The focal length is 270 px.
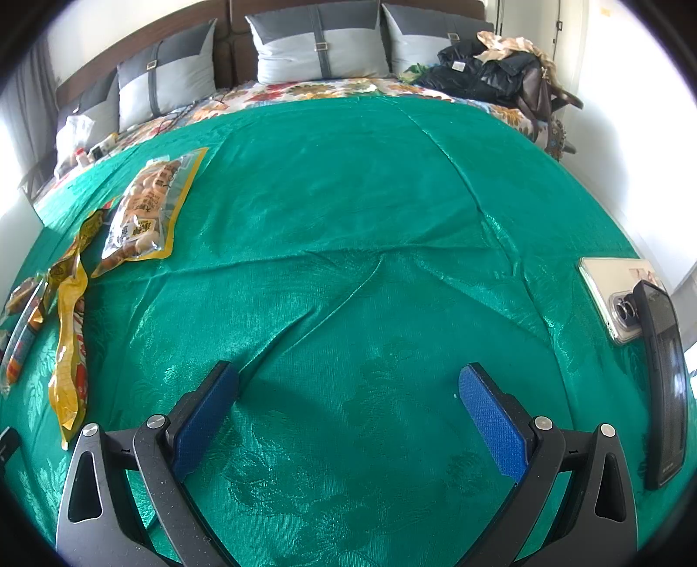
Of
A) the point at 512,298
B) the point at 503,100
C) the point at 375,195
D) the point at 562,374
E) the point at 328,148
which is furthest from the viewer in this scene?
the point at 503,100

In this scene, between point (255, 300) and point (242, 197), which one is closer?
point (255, 300)

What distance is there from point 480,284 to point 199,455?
155 millimetres

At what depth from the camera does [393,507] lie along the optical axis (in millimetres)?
78

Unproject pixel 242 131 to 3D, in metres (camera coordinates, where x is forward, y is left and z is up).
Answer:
(0.294, 0.139, 0.212)

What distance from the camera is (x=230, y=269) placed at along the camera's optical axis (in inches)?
5.87

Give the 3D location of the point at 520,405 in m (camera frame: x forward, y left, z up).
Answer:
(0.072, -0.060, -0.040)

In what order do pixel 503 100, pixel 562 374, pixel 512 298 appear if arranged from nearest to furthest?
pixel 562 374, pixel 512 298, pixel 503 100

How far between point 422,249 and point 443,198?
6.3 cm

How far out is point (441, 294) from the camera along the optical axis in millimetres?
136

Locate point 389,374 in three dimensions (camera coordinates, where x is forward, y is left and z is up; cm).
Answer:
(11.2, -1.9, -3.7)

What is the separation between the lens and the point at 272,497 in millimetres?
81

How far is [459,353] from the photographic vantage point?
0.381 feet

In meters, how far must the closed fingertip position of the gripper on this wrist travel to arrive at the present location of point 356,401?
0.026

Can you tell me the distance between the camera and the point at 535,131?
648 millimetres

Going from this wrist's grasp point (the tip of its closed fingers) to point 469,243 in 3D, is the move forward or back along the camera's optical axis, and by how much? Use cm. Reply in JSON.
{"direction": "forward", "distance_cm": 2.9}

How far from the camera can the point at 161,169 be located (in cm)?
18.6

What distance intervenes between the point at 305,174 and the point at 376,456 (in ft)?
0.674

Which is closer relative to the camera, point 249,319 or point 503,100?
point 249,319

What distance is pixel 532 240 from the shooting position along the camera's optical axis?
16.0 centimetres

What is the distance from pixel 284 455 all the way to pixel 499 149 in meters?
0.359

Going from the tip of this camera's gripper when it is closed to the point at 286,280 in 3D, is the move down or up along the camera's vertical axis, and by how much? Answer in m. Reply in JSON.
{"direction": "up", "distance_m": 0.042}

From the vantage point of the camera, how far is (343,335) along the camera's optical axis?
0.124m

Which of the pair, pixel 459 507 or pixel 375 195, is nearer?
pixel 459 507

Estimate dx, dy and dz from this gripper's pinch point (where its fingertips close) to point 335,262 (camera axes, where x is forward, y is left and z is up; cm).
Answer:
(2.1, 0.7, 5.2)

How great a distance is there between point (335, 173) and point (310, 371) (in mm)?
162

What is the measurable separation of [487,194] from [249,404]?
0.226 meters
